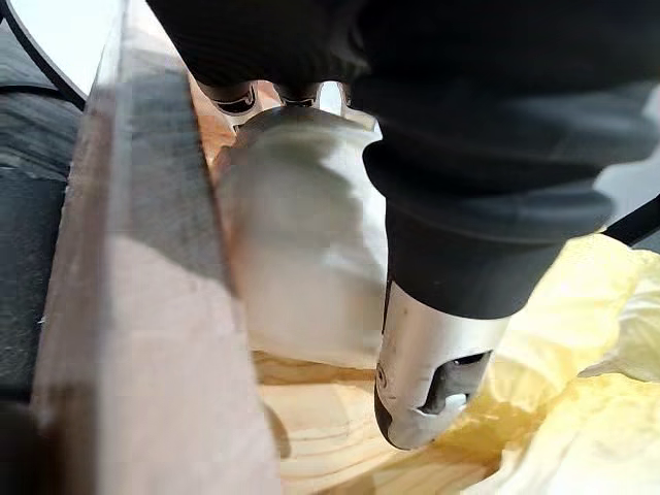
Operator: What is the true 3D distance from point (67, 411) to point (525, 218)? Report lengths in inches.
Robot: Around 3.7 in.
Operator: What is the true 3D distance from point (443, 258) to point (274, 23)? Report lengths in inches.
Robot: Around 2.3 in.
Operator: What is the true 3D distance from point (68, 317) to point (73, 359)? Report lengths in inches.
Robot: Around 0.6 in.
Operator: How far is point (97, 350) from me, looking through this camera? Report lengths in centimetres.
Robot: Its depth is about 6.1 cm.
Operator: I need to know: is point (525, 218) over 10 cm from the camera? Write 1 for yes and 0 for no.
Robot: 0
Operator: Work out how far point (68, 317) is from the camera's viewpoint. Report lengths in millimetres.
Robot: 76 mm from the camera.
